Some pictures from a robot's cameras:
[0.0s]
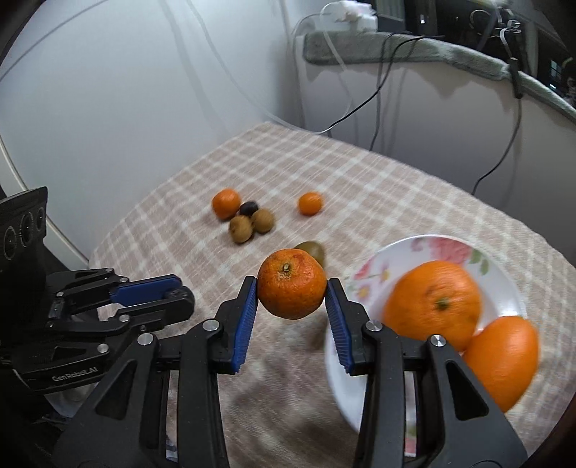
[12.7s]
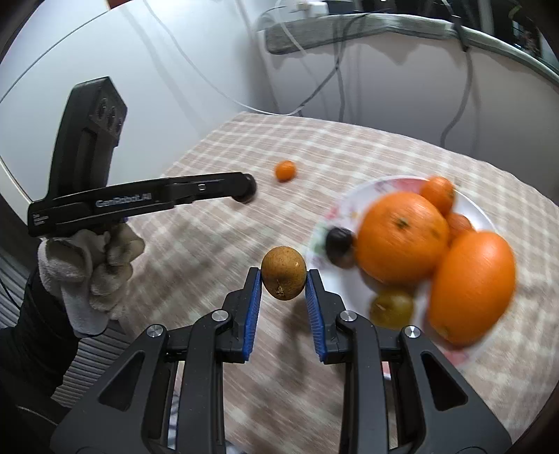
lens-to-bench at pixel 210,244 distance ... 23.7 cm
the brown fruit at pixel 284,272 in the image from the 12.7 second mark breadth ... 2.5 cm
